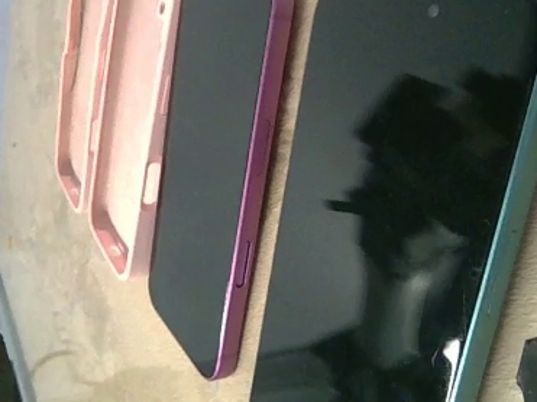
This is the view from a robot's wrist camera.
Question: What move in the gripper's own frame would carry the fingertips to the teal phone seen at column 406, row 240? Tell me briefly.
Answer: Estimate: 0.031 meters right, 0.002 meters up and 0.034 meters forward.

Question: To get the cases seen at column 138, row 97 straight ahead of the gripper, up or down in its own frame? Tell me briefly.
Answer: It's down in the gripper's frame.

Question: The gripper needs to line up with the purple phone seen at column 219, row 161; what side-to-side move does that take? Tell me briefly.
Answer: Roughly 0.016 meters left.

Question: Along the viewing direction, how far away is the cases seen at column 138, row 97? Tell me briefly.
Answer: 0.283 meters from the camera.

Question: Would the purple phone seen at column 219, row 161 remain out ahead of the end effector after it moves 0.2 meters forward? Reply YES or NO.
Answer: NO.

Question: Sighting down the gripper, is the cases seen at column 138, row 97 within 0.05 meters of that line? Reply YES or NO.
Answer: NO.

